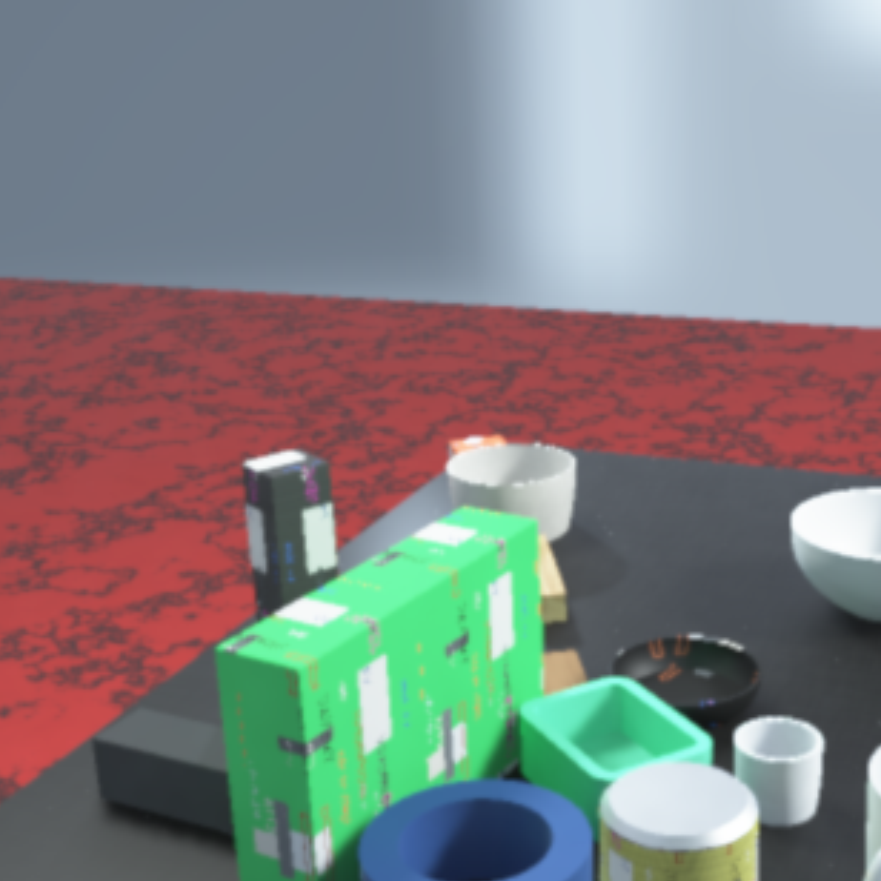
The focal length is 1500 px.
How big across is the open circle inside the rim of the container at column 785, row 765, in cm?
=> Roughly 4.4 cm.
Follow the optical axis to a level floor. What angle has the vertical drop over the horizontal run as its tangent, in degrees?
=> Roughly 18°.
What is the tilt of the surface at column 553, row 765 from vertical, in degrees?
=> Roughly 1°.
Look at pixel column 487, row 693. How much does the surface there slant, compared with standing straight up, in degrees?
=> Roughly 0°.
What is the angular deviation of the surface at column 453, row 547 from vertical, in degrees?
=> Roughly 90°.
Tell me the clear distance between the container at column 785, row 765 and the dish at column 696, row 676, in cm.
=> Roughly 5.8 cm.
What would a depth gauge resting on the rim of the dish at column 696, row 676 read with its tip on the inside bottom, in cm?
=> Roughly 2.0 cm.
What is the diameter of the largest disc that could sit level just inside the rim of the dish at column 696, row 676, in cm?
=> Roughly 9.4 cm.
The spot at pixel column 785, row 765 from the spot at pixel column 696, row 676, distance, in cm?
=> Roughly 18.1 cm.
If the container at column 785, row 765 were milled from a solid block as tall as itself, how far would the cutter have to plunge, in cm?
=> Roughly 4.0 cm.
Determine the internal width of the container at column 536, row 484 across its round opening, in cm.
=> Roughly 10.3 cm.
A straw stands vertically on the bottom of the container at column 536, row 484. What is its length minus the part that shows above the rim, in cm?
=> Roughly 5.2 cm.
